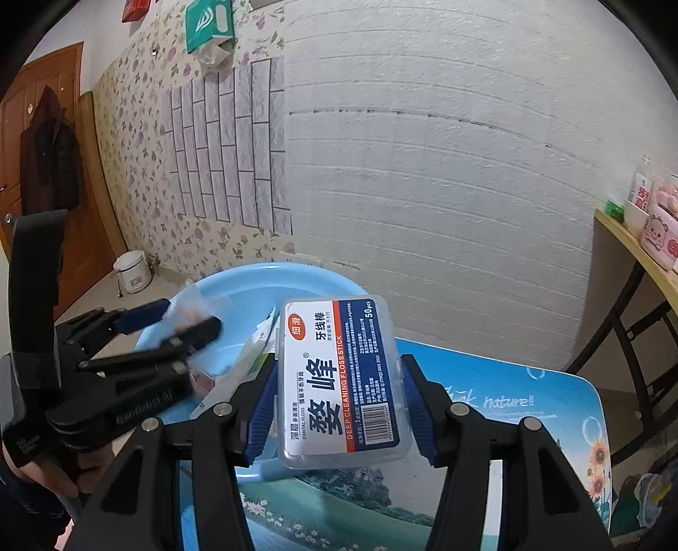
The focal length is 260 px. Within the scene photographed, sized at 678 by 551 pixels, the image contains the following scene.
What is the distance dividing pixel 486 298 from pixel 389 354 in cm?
73.1

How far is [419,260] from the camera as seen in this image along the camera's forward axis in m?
0.728

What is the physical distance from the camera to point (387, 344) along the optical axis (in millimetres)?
111

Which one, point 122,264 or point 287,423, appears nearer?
point 287,423

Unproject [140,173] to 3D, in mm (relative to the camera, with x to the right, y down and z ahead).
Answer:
(-1067, -632, 975)

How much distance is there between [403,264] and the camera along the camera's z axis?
75.6 centimetres

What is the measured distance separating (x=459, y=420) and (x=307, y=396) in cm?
5.7

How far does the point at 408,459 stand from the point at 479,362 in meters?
0.173

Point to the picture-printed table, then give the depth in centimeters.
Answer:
[530,407], 24.3 centimeters

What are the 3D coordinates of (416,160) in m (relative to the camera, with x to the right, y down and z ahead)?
(0.190, -0.323, 0.567)

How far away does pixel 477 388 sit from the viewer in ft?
0.911

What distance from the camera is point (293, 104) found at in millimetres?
578

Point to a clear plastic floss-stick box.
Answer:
(341, 382)

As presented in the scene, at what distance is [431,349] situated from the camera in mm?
334

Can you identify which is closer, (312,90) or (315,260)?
(312,90)

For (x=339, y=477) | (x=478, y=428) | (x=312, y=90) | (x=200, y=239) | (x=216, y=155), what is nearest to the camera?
(x=478, y=428)

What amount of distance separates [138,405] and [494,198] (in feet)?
2.356

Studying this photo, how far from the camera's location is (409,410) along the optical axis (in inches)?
3.64

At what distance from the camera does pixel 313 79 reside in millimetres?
516
